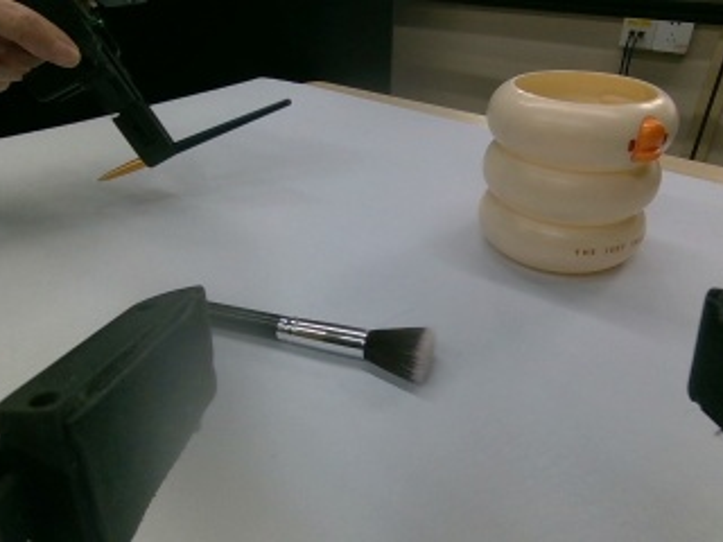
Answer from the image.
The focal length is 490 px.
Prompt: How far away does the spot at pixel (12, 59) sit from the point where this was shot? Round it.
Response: 32 centimetres from the camera.

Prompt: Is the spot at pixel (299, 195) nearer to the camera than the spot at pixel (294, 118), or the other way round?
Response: The nearer one is the spot at pixel (299, 195).

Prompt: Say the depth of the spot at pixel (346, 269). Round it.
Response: Its depth is about 30 centimetres.

